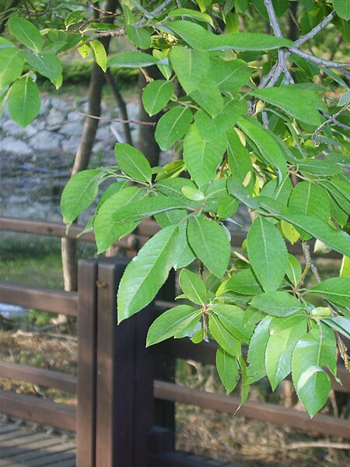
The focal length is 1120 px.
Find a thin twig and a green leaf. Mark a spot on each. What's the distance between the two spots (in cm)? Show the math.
Thin twig: at (117, 120), depth ≈ 114.7 cm
Green leaf: at (146, 273), depth ≈ 95.3 cm
Difference in the image plane ≈ 15.4 cm
Depth difference = 114.7 − 95.3 = 19.4 cm
Distance = √(difference in the image plane² + depth difference²) = √(15.4² + 19.4²) = 24.8 cm
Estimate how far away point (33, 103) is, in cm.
97.3
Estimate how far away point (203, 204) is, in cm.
96.4
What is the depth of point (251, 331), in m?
1.002
